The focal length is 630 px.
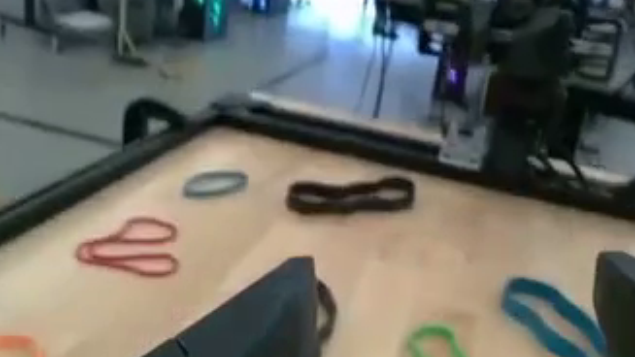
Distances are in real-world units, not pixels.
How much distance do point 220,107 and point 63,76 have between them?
332.0cm

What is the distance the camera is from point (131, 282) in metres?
0.463

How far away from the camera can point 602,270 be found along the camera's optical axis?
100 mm

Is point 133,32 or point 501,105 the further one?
point 133,32

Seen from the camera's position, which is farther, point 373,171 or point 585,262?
point 373,171

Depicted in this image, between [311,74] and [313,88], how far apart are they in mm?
366

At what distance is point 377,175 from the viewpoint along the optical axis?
2.350 ft

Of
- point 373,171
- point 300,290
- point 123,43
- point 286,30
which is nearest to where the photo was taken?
point 300,290

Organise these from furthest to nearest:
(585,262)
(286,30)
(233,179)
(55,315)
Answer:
(286,30)
(233,179)
(585,262)
(55,315)

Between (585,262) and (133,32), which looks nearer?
(585,262)

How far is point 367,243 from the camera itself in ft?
1.836

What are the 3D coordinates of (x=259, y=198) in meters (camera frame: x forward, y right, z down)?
(0.619, -0.054, 0.019)

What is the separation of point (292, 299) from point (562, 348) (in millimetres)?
404

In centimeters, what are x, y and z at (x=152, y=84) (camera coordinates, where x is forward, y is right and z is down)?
(392.8, -98.1, -57.1)

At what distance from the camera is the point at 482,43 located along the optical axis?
1.744 feet

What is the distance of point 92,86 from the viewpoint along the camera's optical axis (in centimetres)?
373.1

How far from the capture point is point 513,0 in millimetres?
556

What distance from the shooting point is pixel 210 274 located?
19.03 inches

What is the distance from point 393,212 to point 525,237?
5.32 inches

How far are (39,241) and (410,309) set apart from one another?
28.3 centimetres

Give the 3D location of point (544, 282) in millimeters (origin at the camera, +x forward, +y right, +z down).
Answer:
(532, 199, 91)

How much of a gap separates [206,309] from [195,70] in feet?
13.324

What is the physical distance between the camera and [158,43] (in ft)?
16.138
